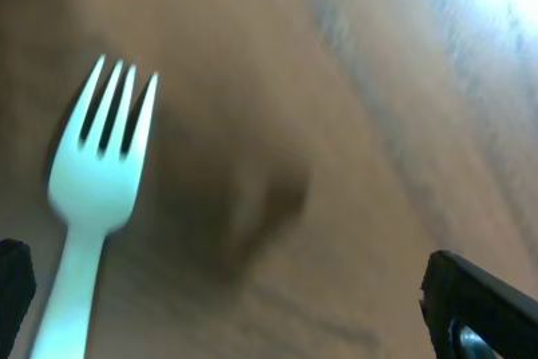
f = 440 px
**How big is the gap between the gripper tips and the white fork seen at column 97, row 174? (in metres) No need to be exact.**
0.06 metres

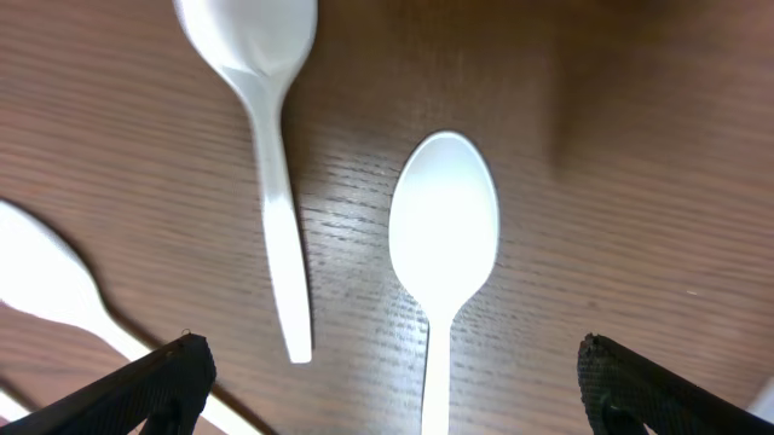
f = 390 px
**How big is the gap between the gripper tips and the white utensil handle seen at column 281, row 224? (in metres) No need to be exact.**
0.07 metres

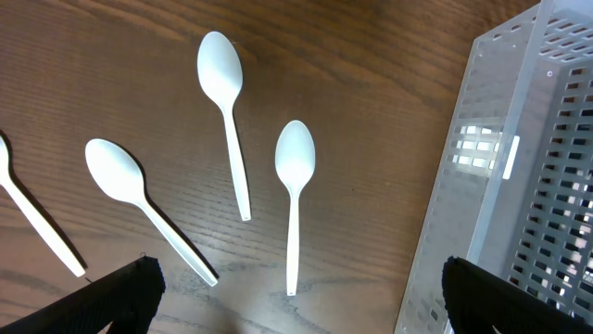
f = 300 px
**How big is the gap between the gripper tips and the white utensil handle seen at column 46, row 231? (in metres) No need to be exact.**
0.28 metres

